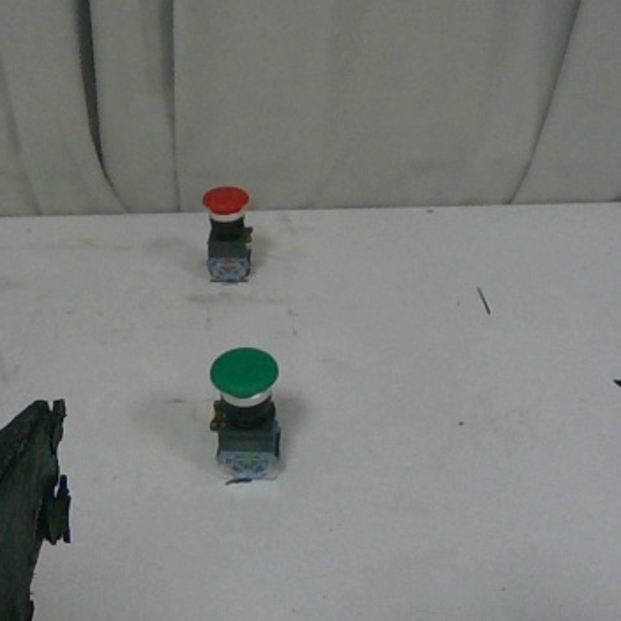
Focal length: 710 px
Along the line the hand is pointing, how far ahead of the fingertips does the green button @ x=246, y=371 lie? 22.4 cm
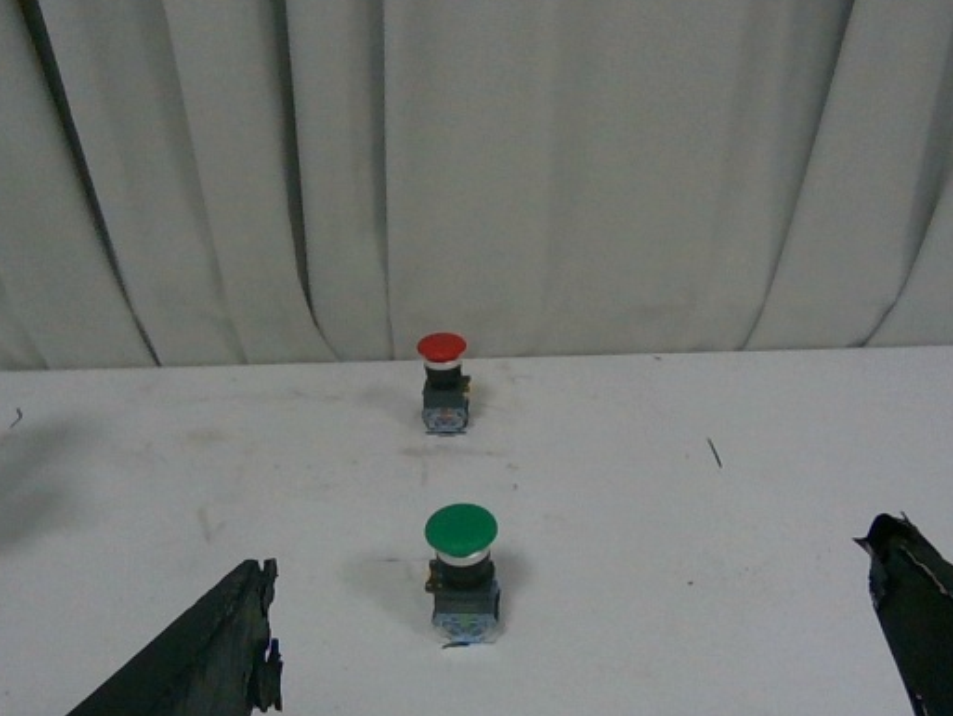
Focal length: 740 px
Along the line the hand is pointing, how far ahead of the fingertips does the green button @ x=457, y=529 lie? 22.3 cm
